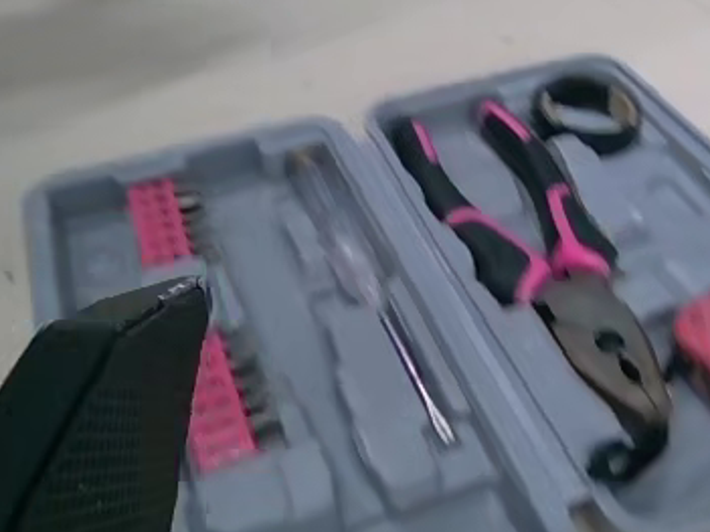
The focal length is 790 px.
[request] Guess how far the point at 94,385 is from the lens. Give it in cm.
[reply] 7.1 cm
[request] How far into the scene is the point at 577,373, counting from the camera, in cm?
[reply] 23.4 cm
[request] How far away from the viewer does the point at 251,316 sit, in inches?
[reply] 10.2 in
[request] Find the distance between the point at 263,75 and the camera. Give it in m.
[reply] 0.369 m
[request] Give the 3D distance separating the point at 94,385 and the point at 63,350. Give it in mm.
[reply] 6 mm
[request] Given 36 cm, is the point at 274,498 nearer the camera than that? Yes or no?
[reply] Yes
